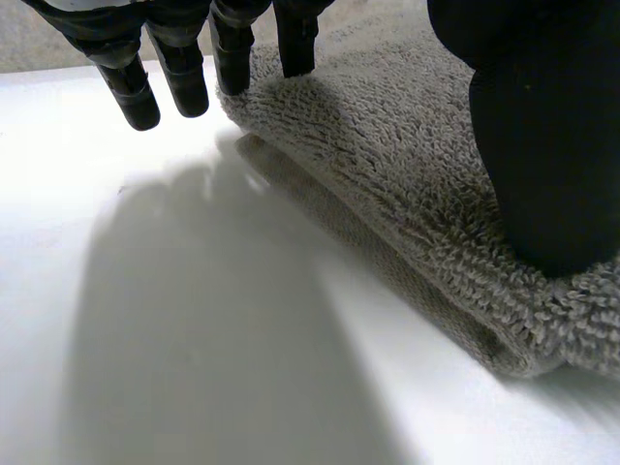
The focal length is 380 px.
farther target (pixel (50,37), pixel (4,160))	pixel (50,37)
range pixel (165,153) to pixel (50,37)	32.0 cm
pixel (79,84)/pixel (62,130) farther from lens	pixel (79,84)
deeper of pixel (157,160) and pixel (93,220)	pixel (157,160)
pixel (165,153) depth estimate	41.5 cm
